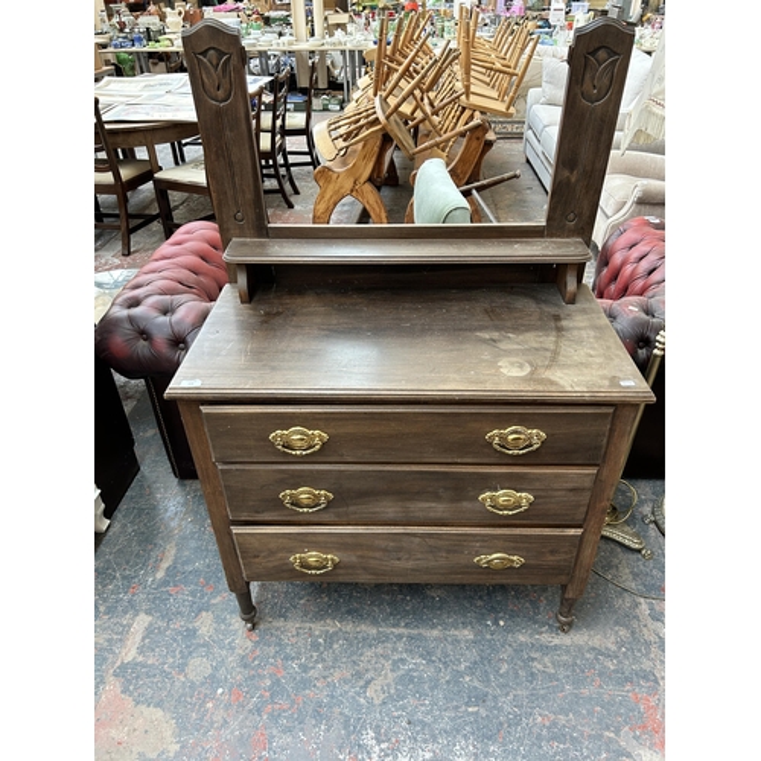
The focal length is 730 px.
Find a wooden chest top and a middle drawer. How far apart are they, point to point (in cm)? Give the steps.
Wooden chest top: pixel (410, 347), depth ≈ 180.2 cm
Middle drawer: pixel (408, 493), depth ≈ 183.7 cm
Gap in the image plane ≈ 36.5 cm
Depth gap = 183.7 - 180.2 = 3.5 cm
Straight-line distance = √(gap in the image plane² + depth gap²) = √(36.5² + 3.5²) = 36.7 cm
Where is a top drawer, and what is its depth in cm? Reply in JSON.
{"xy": [408, 436], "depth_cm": 173.2}
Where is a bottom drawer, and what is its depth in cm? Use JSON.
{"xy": [410, 554], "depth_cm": 196.1}
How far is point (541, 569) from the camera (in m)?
1.979
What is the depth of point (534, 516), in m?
1.871
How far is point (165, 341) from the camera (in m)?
2.301
